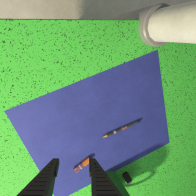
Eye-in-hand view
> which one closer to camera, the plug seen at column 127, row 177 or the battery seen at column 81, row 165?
the battery
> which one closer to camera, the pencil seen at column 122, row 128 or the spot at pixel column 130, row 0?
the pencil seen at column 122, row 128
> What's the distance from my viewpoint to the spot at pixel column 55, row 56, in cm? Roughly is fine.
34 cm
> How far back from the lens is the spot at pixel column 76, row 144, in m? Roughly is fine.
0.43 m
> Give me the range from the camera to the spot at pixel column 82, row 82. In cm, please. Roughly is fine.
38 cm
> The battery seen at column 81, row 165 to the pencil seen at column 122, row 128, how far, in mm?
142 mm
